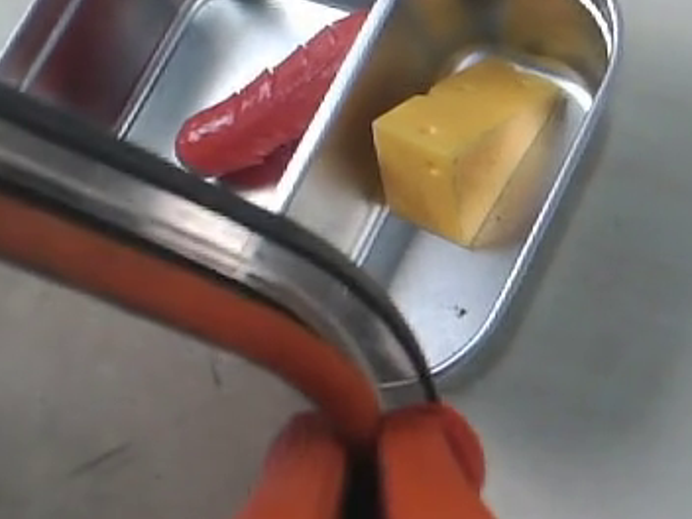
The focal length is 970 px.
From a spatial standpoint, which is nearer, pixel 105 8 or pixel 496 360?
pixel 496 360

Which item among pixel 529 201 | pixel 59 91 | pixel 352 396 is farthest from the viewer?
pixel 59 91

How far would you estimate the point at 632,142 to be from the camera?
0.33 metres

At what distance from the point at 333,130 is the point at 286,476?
0.749ft

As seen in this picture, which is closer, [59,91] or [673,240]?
[673,240]

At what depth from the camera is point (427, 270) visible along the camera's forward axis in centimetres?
34.1

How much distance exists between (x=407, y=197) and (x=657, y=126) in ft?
0.29

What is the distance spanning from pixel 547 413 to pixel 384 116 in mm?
109

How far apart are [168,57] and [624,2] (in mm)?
188

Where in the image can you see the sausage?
[266, 113]

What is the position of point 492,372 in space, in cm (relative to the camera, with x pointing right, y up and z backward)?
(4.9, -3.7, -32.2)

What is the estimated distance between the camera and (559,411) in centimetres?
31.0

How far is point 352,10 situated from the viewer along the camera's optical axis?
380mm

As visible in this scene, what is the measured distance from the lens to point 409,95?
1.134ft

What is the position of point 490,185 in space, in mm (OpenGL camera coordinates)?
(49, 25, -325)

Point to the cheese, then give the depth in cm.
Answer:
(462, 148), 30.6 cm

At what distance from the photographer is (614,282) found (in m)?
0.32

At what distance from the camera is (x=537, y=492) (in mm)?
305

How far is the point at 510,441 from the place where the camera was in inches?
12.30

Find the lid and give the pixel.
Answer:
[42,388]
